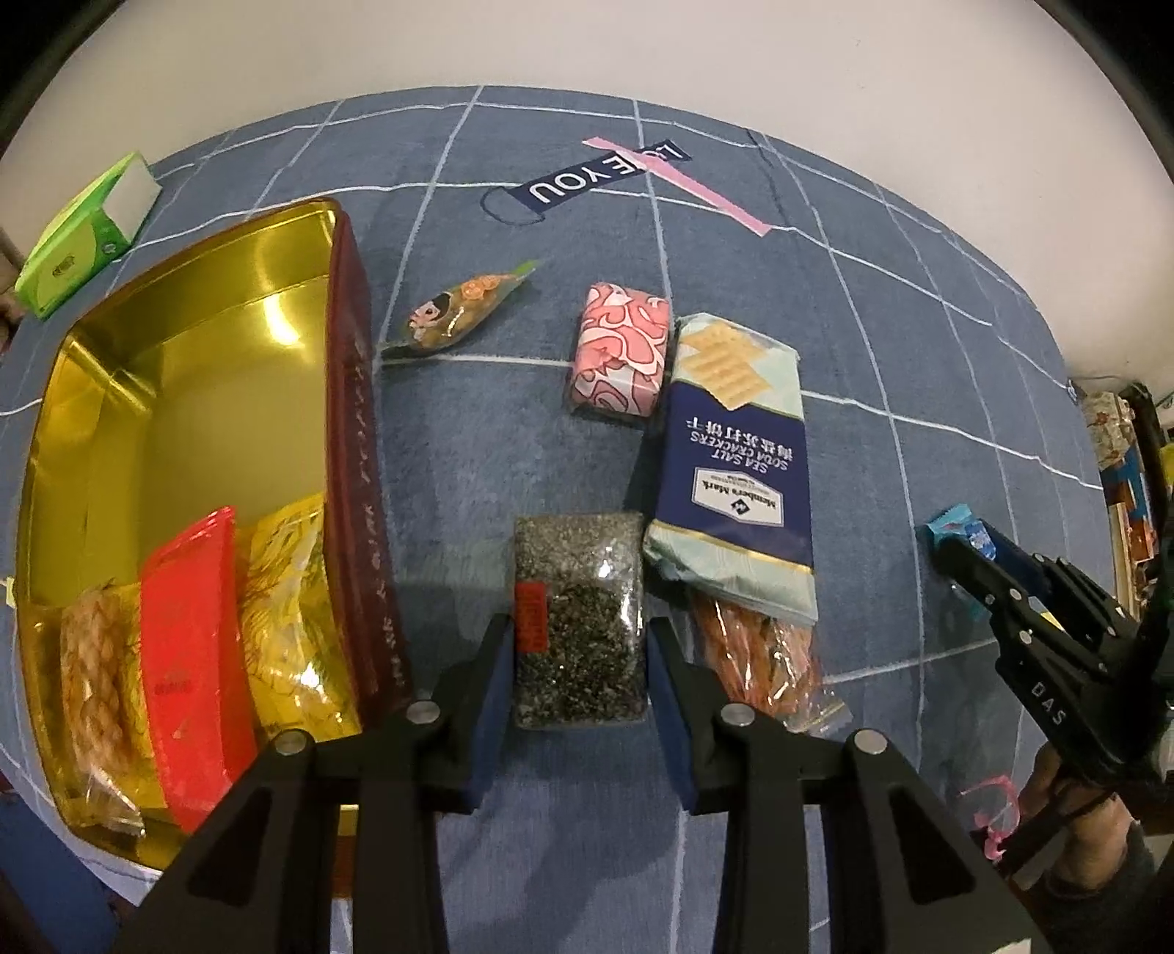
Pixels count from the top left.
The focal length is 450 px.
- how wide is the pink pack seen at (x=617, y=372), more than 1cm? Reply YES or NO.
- YES
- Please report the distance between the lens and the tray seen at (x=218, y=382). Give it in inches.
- 5.8in
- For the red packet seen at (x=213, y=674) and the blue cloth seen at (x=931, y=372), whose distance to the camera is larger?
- the blue cloth
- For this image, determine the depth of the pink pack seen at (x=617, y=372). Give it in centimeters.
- 14.9cm
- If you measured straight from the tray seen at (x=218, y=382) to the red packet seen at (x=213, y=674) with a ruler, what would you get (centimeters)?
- 13.1cm
